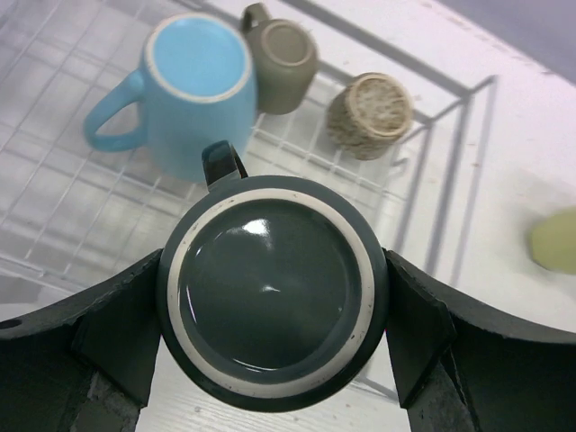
1. Does the surface at (382, 310) appear deeper in the image than the surface at (368, 91)? Reply YES or NO.
NO.
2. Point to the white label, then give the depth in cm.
White label not found.
3. Estimate how far from the lens the light blue mug is.
18.7 centimetres.
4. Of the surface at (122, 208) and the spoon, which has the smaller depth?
Not found.
